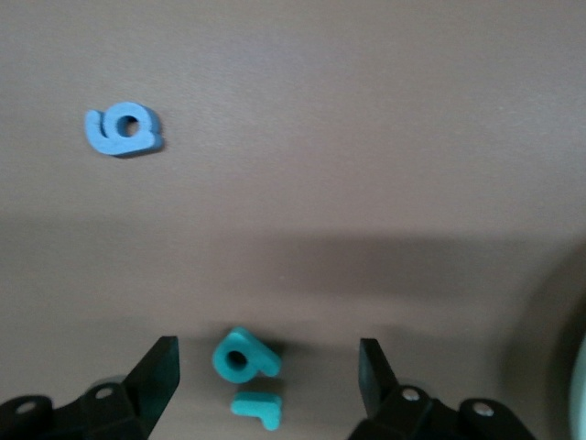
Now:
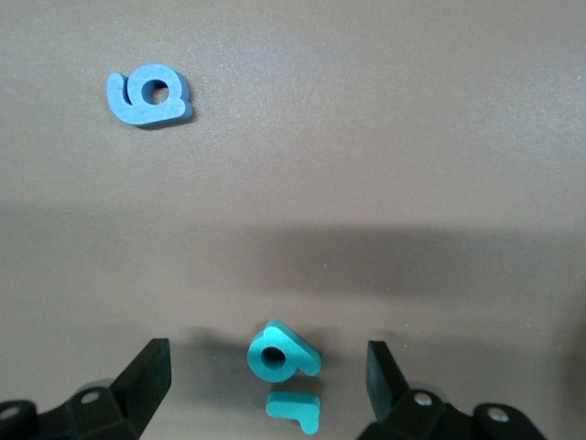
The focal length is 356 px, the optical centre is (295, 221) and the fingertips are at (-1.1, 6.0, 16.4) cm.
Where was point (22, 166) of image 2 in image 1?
[12, 191]
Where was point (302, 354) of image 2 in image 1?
[263, 357]
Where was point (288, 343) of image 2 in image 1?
[250, 347]
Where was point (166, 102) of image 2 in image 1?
[137, 134]
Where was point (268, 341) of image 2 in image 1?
[232, 345]
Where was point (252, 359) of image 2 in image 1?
[217, 362]
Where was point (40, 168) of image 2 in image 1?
[28, 192]
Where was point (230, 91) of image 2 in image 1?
[195, 123]
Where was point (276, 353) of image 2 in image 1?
[239, 357]
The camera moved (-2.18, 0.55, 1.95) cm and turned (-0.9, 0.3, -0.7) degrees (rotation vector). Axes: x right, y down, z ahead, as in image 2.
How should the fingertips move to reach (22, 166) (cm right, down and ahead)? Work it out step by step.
Match in image 1: (12, 191)
Lens distortion: small
Corrected for the turn = (12, 191) rotated by (0.9, -0.3, 0.7) degrees = (9, 182)
Disparity in y = 182 - 166 = 16 px
Pixels from centre = 182 - 221 = -39 px
Depth = (focal length * move down - pixels from centre * move ahead) / disparity = (356 * 0.55 - (-39) * 1.95) / 16 = (195.8 - (-76.05)) / 16 = 271.85 / 16 = 17.0 cm
Right of the camera ≈ -13.2 cm
Down from the camera ≈ -2.7 cm
From the fingertips = (right, down, depth) - fingertips = (-13.2, -2.7, 17.0) - (-1.1, 6.0, 16.4) = (-12.1, -8.7, 0.6) cm
Between the fingers? no
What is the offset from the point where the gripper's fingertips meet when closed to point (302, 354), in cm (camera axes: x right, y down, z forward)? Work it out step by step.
Match in image 1: (263, 357)
Lens distortion: small
Corrected for the turn = (263, 357) rotated by (0.9, -0.3, 0.7) degrees = (260, 350)
Disparity in x = 260 - 302 = -42 px
Pixels from centre = 260 - 295 = -35 px
Depth = (focal length * move right - pixels from centre * move ahead) / disparity = (356 * (-2.18) - (-35) * 1.95) / (-42) = (-776.08 - (-68.25)) / (-42) = -707.83 / (-42) = 16.9 cm
Right of the camera = (x - centre x) * depth / focal length = (302 - 295) * 16.9 / 356 = 0.3 cm
Down from the camera = (y - centre y) * depth / focal length = (354 - 221) * 16.9 / 356 = 6.3 cm
From the fingertips = (right, down, depth) - fingertips = (0.3, 6.3, 16.9) - (-1.1, 6.0, 16.4) = (1.4, 0.3, 0.5) cm
Between the fingers? yes
